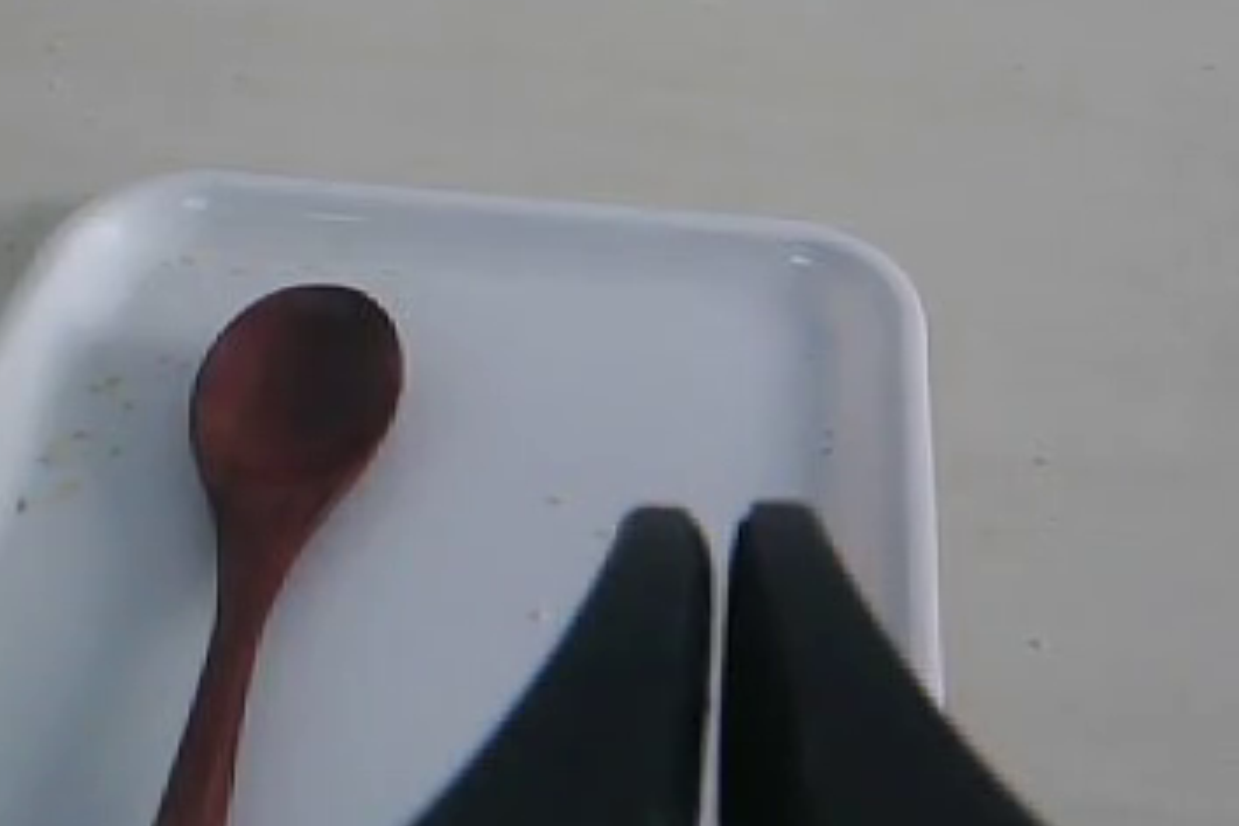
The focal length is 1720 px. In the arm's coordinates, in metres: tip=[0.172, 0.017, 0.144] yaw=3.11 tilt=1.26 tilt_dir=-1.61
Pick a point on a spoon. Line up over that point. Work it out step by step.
Spoon: at (260, 554)
Spot straight below the gripper: below the picture
Offset right in the picture ≈ -0.085 m
Offset up in the picture ≈ 0.138 m
Picture right, in the arm's axes = (cos(yaw), sin(yaw)) = (cos(3.11), sin(3.11)) = (-1.000, 0.032)
Picture up, in the arm's axes = (-sin(yaw), cos(yaw)) = (-0.032, -1.000)
Move = offset right × picture right + offset up × picture up = -0.085 × (-1.000, 0.032) + 0.138 × (-0.032, -1.000) = (0.081, -0.141) m
Target = tip + move = (0.172, 0.017) + (0.081, -0.141) = (0.253, -0.124) m
Distance to move = √(0.081² + (-0.141)²) = 0.163 m
Lined up before the move (within 0.02 m)? 0.163 ≥ 0.02, so no
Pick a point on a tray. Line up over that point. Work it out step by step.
Tray: at (873, 344)
Spot straight below the gripper: below the picture
Offset right in the picture ≈ 0.038 m
Offset up in the picture ≈ 0.218 m
Picture right, in the arm's axes = (cos(yaw), sin(yaw)) = (cos(3.11), sin(3.11)) = (-1.000, 0.032)
Picture up, in the arm's axes = (-sin(yaw), cos(yaw)) = (-0.032, -1.000)
Move = offset right × picture right + offset up × picture up = 0.038 × (-1.000, 0.032) + 0.218 × (-0.032, -1.000) = (-0.045, -0.217) m
Target = tip + move = (0.172, 0.017) + (-0.045, -0.217) = (0.127, -0.200) m
Distance to move = √((-0.045)² + (-0.217)²) = 0.222 m
Lined up before the move (within 0.02 m)? 0.222 ≥ 0.02, so no
